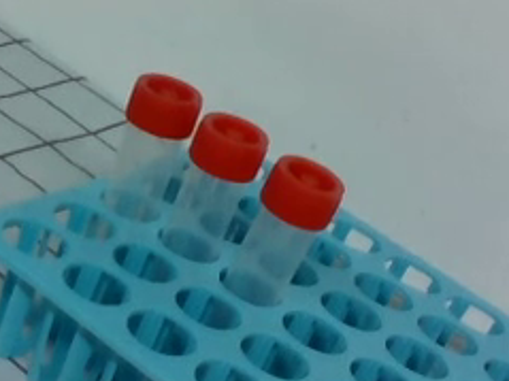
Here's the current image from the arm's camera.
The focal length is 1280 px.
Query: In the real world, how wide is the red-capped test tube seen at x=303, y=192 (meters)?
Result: roughly 0.024 meters
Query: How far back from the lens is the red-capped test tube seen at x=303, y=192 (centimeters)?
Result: roughly 48.3 centimeters
